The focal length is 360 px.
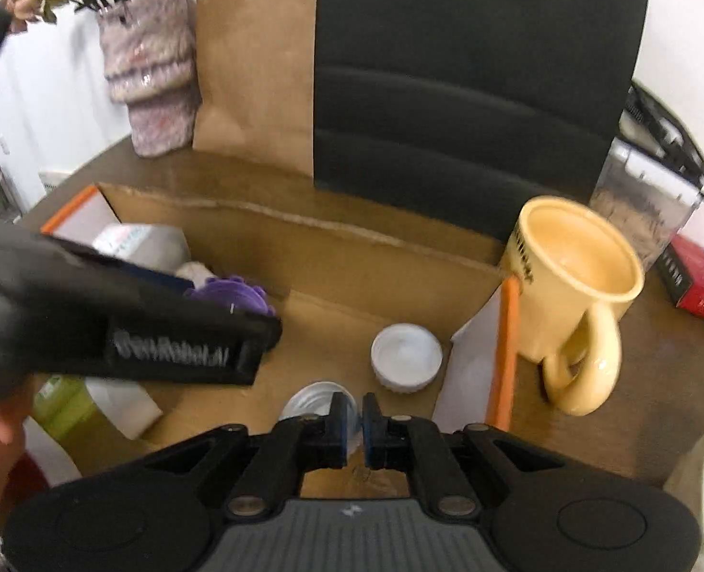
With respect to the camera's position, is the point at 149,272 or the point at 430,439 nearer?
the point at 430,439

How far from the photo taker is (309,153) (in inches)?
14.14

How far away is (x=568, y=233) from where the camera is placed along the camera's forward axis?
222mm

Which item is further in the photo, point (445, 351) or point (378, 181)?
point (378, 181)

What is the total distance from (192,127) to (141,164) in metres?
0.090

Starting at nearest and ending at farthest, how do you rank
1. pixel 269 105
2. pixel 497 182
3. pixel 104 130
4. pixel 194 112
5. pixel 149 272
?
pixel 149 272 < pixel 497 182 < pixel 269 105 < pixel 194 112 < pixel 104 130

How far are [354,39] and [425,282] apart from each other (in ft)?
0.694

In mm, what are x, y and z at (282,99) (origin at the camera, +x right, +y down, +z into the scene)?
(-72, -199, 335)

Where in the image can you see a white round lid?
(312, 400)

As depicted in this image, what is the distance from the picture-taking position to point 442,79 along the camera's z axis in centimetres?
24.0

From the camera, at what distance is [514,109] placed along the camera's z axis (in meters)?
0.228

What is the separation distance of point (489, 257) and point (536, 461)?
24.7 centimetres

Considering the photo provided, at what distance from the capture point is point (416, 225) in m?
0.319

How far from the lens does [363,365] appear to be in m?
0.215

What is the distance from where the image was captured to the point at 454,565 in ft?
0.122

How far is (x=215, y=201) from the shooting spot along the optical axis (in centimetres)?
22.1

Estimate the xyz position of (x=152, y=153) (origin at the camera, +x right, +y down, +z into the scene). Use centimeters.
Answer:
(-28.3, -19.5, 42.8)

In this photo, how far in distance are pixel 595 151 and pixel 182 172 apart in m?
0.435
